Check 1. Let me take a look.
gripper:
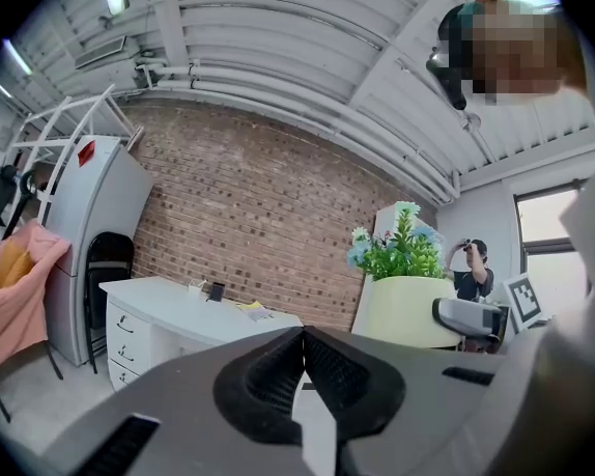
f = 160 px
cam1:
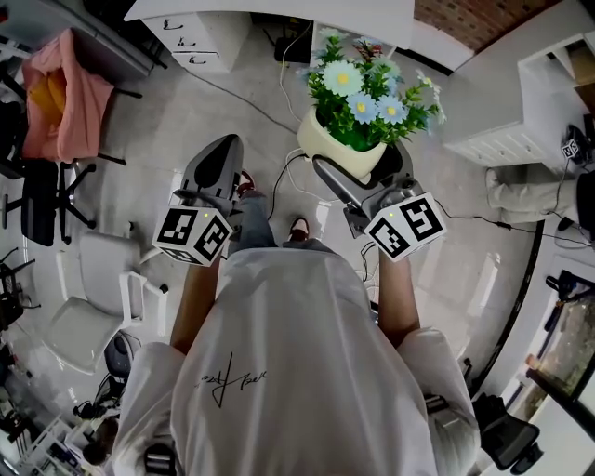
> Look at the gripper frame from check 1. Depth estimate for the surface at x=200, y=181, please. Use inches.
roughly 27.9 in
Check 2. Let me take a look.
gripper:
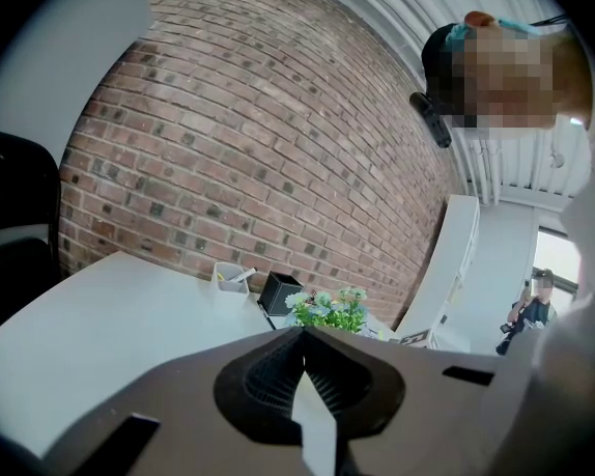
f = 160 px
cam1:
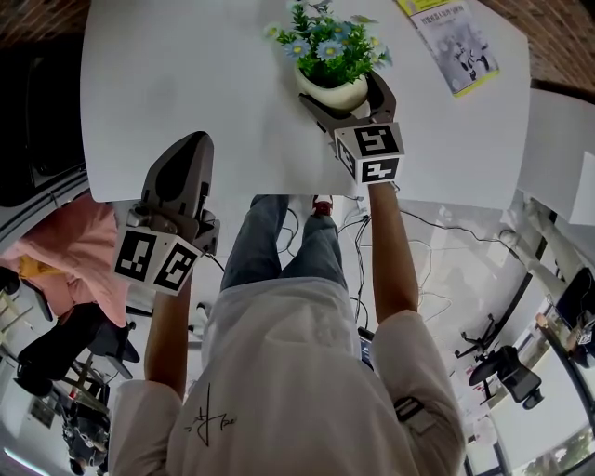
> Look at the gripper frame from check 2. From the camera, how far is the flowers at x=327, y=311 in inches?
roughly 10.7 in
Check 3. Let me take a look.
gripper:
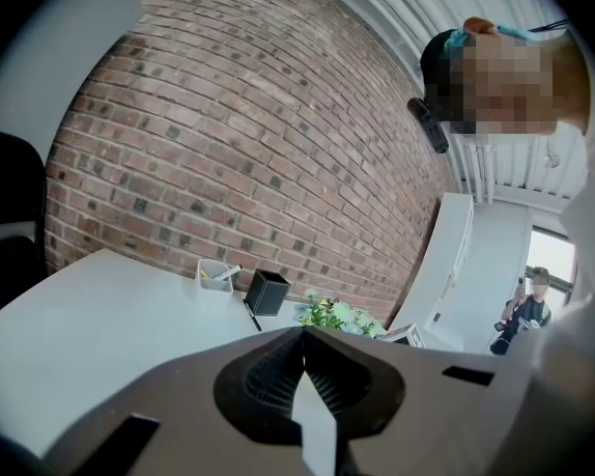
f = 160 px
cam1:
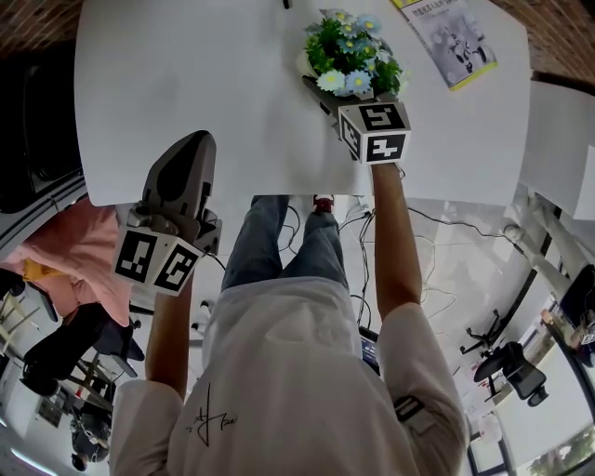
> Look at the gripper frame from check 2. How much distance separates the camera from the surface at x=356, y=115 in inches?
roughly 23.0 in
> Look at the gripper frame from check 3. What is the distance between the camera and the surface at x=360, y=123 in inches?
roughly 23.9 in
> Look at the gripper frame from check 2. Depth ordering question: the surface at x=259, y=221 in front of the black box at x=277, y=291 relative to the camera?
no
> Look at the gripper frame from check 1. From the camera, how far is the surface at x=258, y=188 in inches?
roughly 30.9 in
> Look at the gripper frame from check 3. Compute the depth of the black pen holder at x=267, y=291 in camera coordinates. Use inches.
roughly 16.6 in
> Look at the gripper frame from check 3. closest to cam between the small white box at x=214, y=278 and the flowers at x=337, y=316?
the flowers
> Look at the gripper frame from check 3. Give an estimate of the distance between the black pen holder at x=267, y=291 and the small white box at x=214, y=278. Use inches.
roughly 6.1 in
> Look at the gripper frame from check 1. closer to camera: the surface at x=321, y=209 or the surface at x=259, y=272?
the surface at x=259, y=272
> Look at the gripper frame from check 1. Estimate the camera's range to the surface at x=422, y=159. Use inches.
roughly 33.2 in
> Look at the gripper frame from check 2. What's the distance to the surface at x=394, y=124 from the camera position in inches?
roughly 27.0 in
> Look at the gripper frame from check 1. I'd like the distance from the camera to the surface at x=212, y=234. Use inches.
roughly 27.6 in
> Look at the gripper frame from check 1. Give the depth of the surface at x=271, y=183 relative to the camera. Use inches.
roughly 31.7 in
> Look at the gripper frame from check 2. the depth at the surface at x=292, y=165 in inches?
roughly 20.7 in
